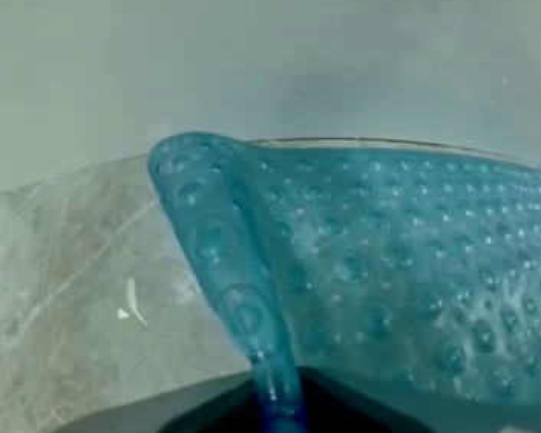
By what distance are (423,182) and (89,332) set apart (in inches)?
10.47

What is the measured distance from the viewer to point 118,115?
0.22 metres

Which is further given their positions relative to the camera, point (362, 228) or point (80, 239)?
point (80, 239)

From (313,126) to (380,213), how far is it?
0.17 meters

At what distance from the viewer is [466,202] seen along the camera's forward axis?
151 mm

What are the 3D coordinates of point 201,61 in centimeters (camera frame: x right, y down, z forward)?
(-6.6, -15.0, 20.5)

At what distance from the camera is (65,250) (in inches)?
6.60

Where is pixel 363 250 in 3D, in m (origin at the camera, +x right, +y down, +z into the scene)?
(0.054, 0.019, 0.127)

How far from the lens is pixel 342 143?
28.8cm

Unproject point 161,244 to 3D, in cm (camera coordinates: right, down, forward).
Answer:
(-8.7, 2.0, 17.5)

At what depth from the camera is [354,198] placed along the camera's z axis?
14.7cm

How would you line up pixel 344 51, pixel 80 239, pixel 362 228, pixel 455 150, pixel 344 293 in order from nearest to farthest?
pixel 344 293 → pixel 362 228 → pixel 80 239 → pixel 344 51 → pixel 455 150

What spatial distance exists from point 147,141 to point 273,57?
6.30 inches

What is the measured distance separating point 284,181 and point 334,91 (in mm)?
164

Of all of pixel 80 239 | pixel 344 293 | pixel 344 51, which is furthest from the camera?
pixel 344 51

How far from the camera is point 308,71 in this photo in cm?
22.8

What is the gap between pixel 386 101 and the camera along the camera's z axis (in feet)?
0.86

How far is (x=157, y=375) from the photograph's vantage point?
11.3 cm

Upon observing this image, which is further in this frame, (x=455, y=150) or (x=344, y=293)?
(x=455, y=150)

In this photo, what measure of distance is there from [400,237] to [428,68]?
246 millimetres

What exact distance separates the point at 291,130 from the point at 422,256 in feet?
0.68

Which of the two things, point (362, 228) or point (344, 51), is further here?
point (344, 51)

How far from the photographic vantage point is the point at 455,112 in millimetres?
276
